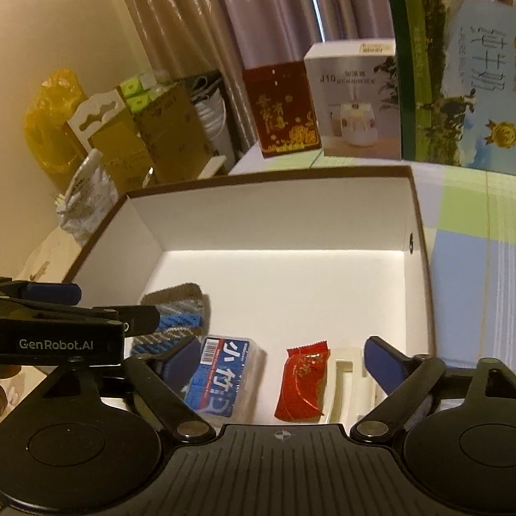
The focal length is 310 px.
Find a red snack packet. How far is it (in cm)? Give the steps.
Location: (304, 372)
Opposite edges: (282, 378), (321, 383)
Size in the image = √((321 - 282)² + (383 - 378)²) = 39 px
True size ≈ 3.3 cm
Depth = focal length · true size / size in the image = 310 · 3.3 / 39 = 26.2 cm
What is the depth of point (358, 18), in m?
0.910
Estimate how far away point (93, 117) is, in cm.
103.4
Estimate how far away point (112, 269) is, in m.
0.334
